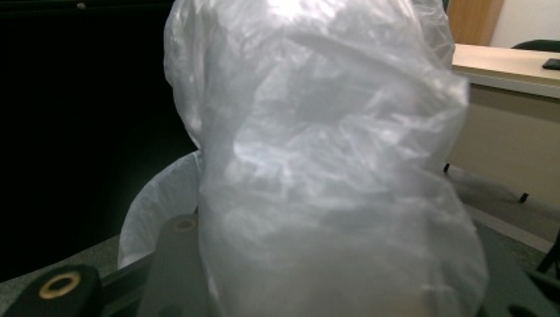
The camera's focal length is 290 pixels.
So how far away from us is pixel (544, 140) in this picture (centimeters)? 126.8 cm.
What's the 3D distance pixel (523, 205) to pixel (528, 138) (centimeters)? 52.1 cm.
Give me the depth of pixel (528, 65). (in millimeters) 1335 mm.
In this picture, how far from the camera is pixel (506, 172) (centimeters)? 143.6 cm.
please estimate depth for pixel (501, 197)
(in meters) 1.678 m.
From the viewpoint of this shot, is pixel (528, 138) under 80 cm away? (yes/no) No.
